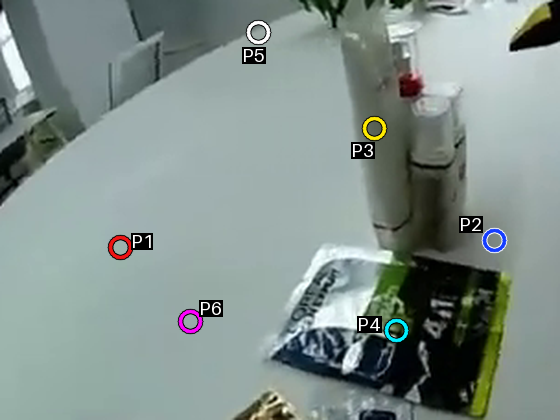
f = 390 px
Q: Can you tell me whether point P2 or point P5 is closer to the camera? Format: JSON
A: {"estimate": "point P2"}
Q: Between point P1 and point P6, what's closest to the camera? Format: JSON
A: {"estimate": "point P6"}
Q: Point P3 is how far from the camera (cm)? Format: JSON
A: {"estimate_cm": 23.3}
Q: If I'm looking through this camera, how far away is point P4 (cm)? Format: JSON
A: {"estimate_cm": 24.4}
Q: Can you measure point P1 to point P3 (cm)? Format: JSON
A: {"estimate_cm": 34.4}
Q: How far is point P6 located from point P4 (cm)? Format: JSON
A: {"estimate_cm": 17.1}
